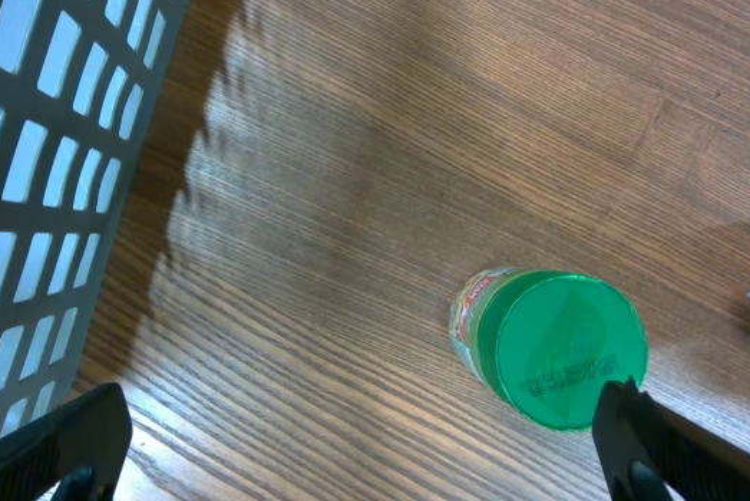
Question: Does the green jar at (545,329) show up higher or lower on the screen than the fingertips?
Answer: The green jar at (545,329) is higher in the 2D image.

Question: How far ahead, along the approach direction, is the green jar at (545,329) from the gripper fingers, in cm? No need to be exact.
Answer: Still 9 centimetres.

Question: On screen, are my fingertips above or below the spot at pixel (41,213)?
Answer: In the frame, the fingertips are below the spot at pixel (41,213).

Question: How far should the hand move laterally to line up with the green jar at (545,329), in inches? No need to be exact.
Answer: For the green jar at (545,329): 3 inches to the right.

